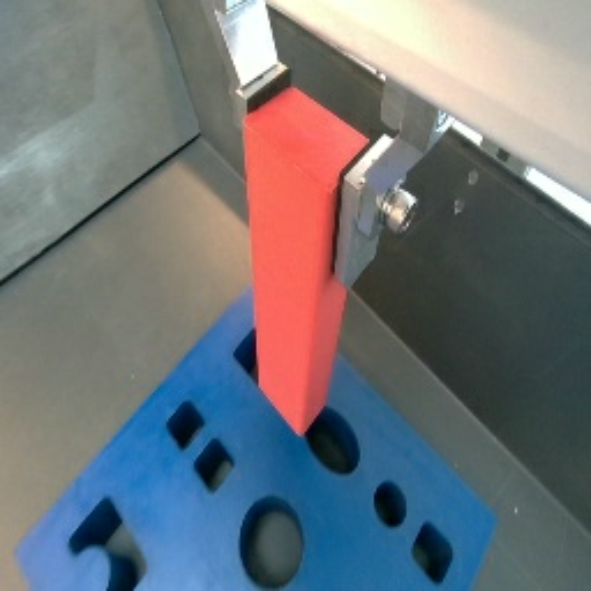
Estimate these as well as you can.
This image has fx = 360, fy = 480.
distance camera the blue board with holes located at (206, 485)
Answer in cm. Roughly 28.8 centimeters.
